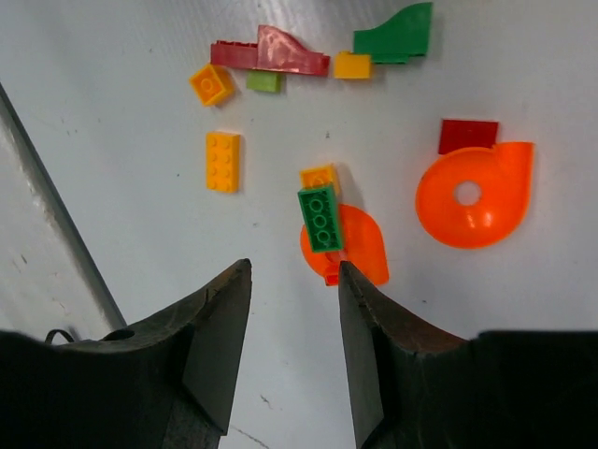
If your gaze crosses the photo side to side and lands on the green brick located at x=319, y=201 later than the orange curved lego located at x=501, y=168, which edge is it heading toward, right or left?

left

In image pixels, stepping by dx = x of the green brick located at x=319, y=201 minus x of the orange curved lego located at x=501, y=168 moves you which way, left or right?

left

